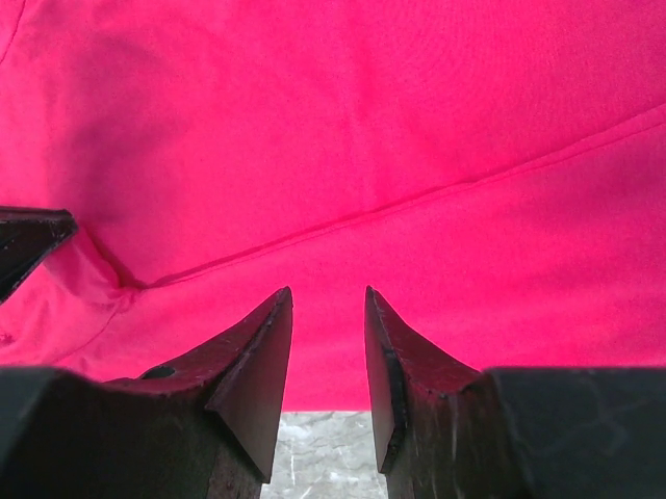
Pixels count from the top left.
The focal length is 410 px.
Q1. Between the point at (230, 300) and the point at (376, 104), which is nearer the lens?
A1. Pretty sure it's the point at (376, 104).

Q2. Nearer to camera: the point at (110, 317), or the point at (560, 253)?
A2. It looks like the point at (560, 253) is nearer.

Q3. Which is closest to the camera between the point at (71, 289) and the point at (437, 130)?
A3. The point at (437, 130) is nearer.

